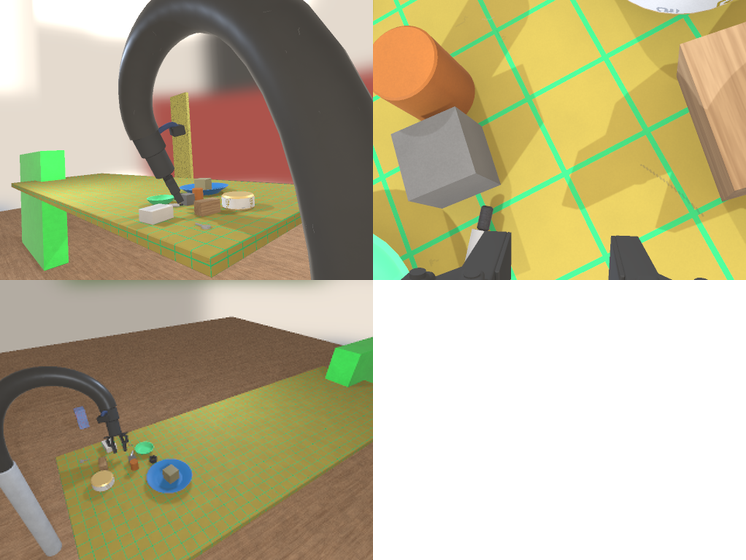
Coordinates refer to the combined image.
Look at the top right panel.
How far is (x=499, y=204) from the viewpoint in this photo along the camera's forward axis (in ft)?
0.680

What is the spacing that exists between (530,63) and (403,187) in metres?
0.085

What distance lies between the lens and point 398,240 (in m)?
0.213

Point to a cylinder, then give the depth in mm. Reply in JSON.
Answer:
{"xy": [417, 74], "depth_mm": 184}

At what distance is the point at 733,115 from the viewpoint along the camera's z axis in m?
0.163

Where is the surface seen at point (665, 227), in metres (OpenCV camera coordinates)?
(0.044, 0.037, 0.190)

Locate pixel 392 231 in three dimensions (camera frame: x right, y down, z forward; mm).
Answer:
(-79, 43, 215)

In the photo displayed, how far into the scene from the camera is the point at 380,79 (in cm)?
18.7

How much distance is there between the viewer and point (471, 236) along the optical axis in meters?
0.198

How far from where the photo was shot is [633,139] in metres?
0.202

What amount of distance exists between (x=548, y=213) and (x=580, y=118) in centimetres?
4.6

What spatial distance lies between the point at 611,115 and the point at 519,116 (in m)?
0.043

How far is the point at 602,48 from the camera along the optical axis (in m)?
0.216

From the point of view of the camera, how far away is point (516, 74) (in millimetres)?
221

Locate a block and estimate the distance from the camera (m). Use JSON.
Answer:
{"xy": [444, 159], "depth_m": 0.185}

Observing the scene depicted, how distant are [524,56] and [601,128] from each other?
2.10 inches
